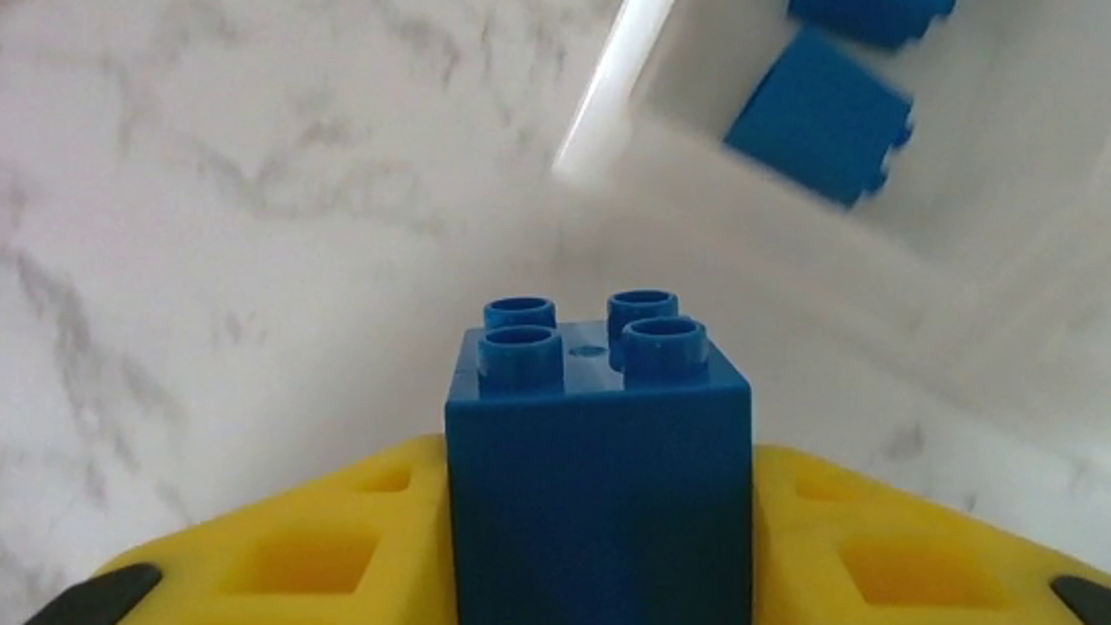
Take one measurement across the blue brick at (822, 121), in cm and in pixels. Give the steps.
Real span ≈ 4.1 cm
Opposite edges: (762, 81), (884, 162)
Span in the image = √((884 − 762)² + (162 − 81)²) = 146 px
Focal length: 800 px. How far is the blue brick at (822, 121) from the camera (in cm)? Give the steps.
Depth = focal length × real span ÷ span in the image = 800 × 4.1 ÷ 146 = 22.5 cm
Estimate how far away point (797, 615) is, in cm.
6.5
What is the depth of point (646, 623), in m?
0.085
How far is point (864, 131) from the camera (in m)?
0.223
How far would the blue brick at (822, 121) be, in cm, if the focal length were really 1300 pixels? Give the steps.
Depth = focal length × real span ÷ span in the image = 1300 × 4.1 ÷ 146 = 36.5 cm
